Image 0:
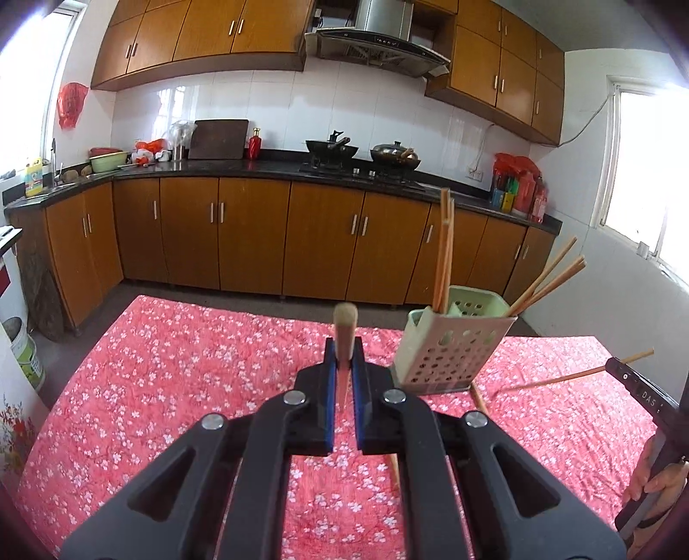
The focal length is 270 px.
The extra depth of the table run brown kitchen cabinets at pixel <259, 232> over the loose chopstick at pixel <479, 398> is 100.8 cm.
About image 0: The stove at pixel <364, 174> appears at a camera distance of 144.3 cm.
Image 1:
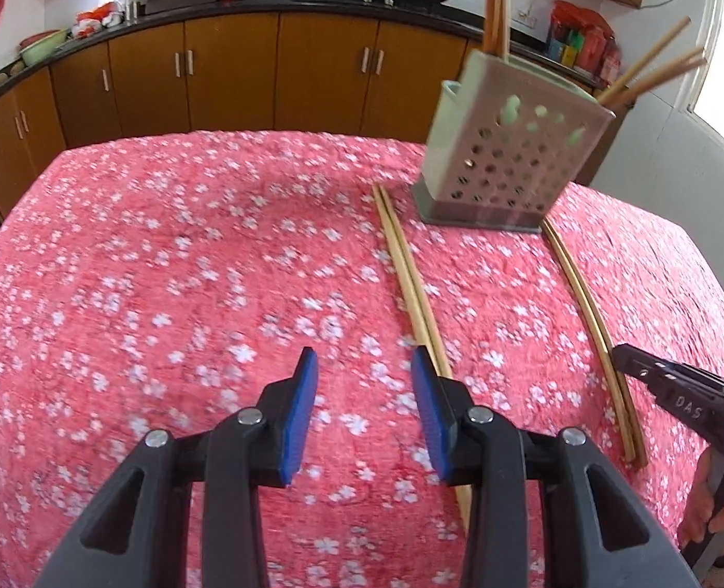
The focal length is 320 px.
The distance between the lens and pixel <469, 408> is 8.0 cm.
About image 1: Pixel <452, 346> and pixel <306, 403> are 11.6 cm apart.
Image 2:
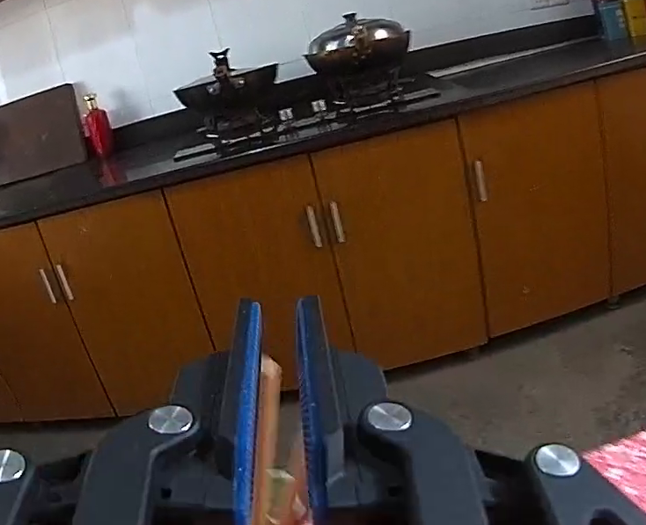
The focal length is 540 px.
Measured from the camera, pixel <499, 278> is 146.4 cm away.
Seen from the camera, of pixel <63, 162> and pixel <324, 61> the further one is pixel <63, 162>.
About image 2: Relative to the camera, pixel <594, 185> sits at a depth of 137.1 cm.
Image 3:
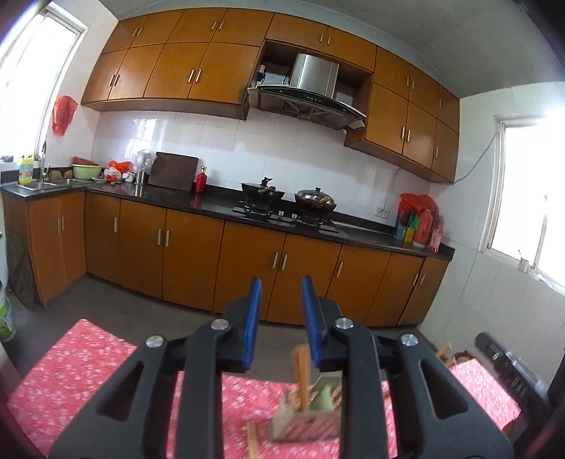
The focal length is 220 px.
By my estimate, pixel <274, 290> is 140.7 cm from the camera.
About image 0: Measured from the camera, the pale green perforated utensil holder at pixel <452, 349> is 29.5 cm away.
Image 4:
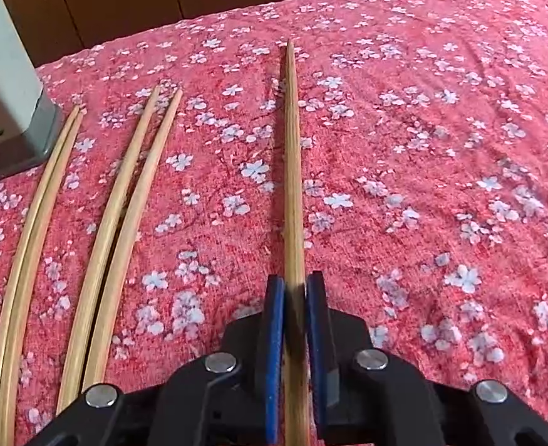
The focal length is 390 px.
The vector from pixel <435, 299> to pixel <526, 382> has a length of 4.5 cm.
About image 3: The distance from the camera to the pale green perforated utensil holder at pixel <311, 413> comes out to 19.0 cm.
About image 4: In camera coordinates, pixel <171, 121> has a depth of 19.7 cm.
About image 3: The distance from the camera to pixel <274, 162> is 176.8 cm.
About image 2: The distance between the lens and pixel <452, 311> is 149.4 cm.
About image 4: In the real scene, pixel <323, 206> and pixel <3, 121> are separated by 17.8 cm, point to point.
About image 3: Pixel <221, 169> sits 173.0 cm from the camera.
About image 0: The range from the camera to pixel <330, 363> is 10.1 cm.
